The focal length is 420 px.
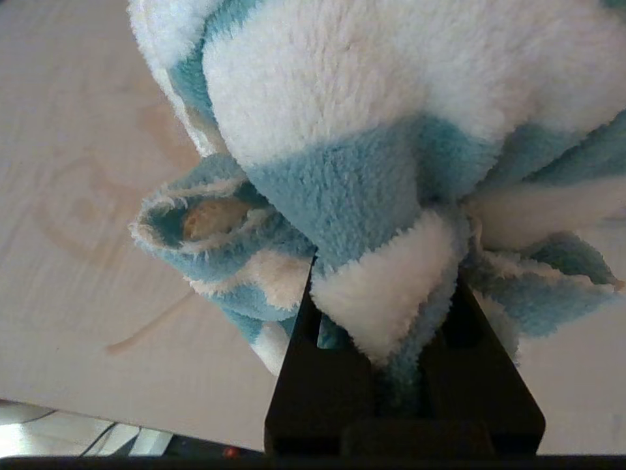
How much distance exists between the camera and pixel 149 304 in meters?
0.395

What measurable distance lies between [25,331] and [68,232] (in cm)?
9.9

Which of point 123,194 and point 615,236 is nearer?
point 615,236

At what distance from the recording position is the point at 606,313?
12.59 inches

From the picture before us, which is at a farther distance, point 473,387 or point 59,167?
point 59,167

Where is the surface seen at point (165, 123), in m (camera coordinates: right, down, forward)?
(-0.151, -0.114, 0.445)

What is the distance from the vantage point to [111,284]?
1.341ft

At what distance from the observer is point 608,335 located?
1.037 ft

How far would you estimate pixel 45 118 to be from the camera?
1.602 ft

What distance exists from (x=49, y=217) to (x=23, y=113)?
0.142 m

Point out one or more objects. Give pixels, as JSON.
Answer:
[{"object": "cloth", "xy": [384, 149]}]

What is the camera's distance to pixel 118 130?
45.8 cm

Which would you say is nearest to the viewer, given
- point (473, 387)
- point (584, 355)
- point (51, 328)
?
point (473, 387)

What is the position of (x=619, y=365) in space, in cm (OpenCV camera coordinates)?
(24.2, 10.3, 31.0)

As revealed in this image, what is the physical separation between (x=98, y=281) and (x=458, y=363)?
407 mm

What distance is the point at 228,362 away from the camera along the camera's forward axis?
0.366 m

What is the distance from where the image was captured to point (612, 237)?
0.328m

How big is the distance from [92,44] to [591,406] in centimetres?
62.1
